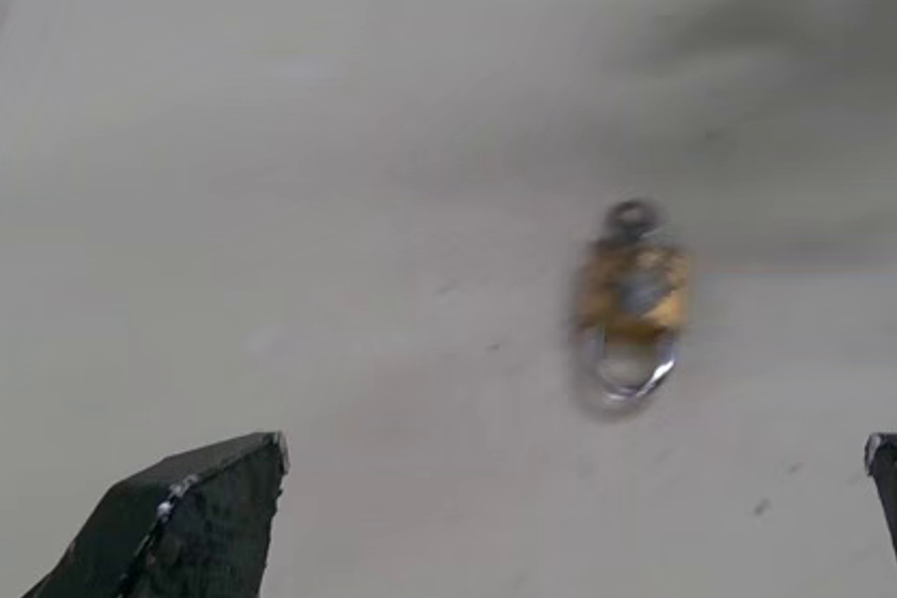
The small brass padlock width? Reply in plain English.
My estimate is 0.024 m.
